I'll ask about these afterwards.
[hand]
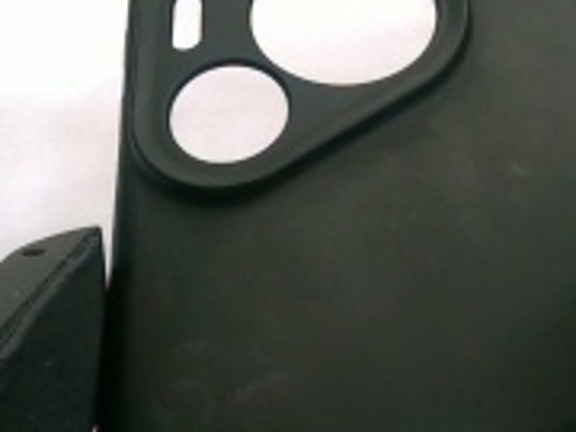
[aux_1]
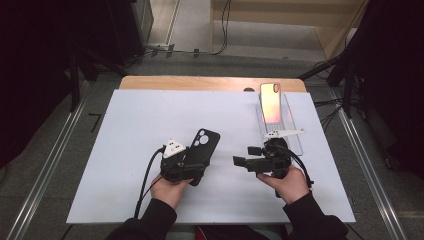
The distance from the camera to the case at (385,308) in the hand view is 3.4 inches.
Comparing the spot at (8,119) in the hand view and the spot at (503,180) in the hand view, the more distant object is the spot at (8,119) in the hand view.
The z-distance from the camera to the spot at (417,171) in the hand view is 3.7 inches.
